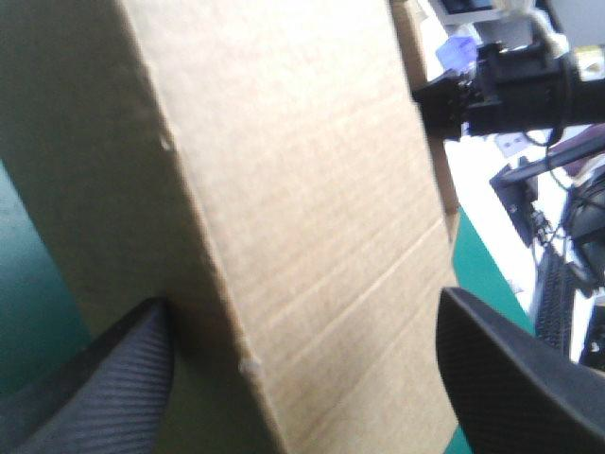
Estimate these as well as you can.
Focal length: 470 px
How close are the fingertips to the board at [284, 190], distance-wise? About 1.5 inches from the board at [284, 190].
